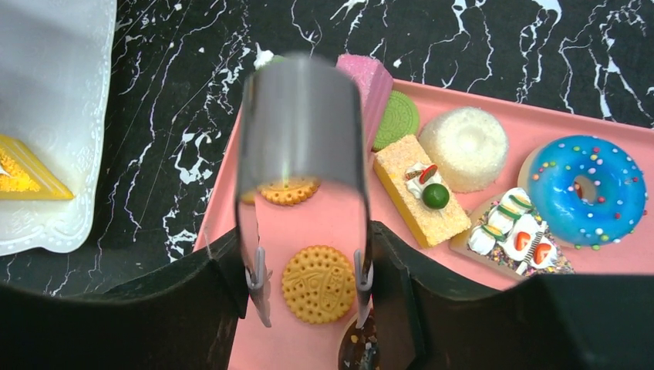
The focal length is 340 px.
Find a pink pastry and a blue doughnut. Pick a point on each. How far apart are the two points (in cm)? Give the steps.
Pink pastry: at (366, 69), depth ≈ 19.4 cm
Blue doughnut: at (593, 223), depth ≈ 18.4 cm
Difference in the image plane ≈ 15.3 cm
Depth difference = 19.4 − 18.4 = 1.0 cm
Total distance = √(difference in the image plane² + depth difference²) = √(15.3² + 1.0²) = 15.3 cm
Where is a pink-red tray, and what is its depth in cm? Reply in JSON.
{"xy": [291, 346], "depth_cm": 21.2}
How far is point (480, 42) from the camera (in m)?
0.247
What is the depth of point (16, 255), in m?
0.245
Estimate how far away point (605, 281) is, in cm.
3.4
